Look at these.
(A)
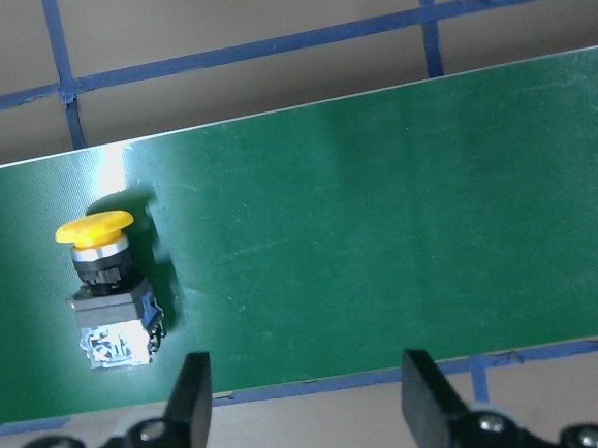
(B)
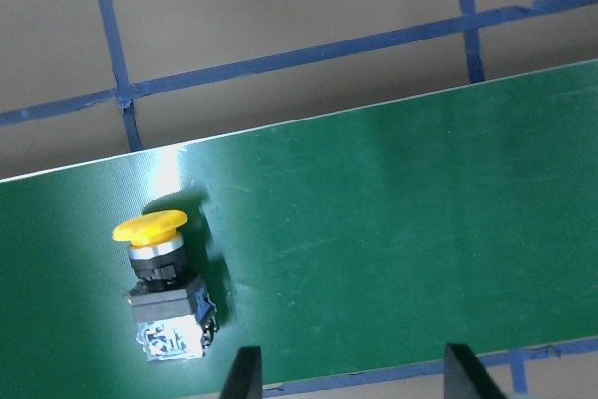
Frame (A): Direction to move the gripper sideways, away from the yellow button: right.
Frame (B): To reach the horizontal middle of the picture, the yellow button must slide right.
